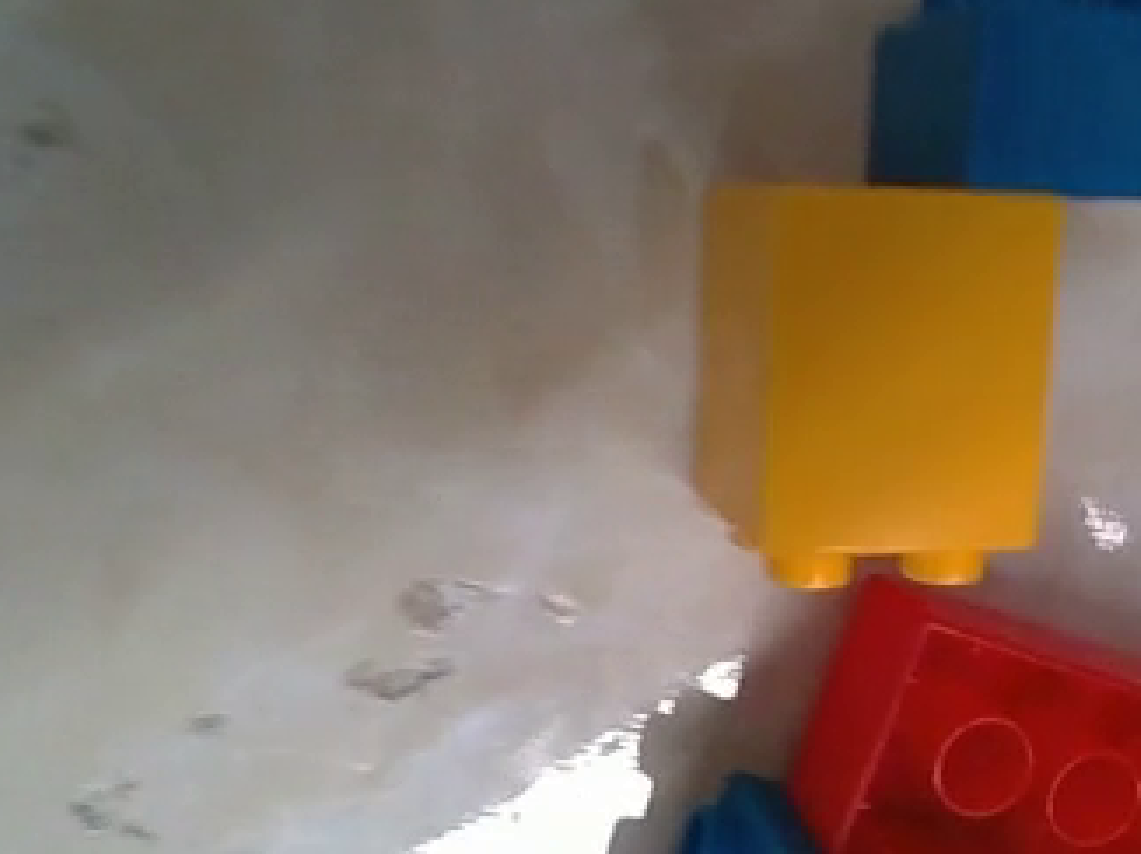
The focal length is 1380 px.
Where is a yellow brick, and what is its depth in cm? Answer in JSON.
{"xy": [873, 369], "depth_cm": 14.3}
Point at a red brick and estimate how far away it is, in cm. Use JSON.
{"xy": [1069, 761], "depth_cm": 16.6}
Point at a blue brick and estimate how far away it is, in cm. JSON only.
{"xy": [1058, 82], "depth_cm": 14.1}
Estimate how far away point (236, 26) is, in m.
0.152
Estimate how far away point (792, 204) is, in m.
0.138
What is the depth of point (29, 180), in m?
0.151
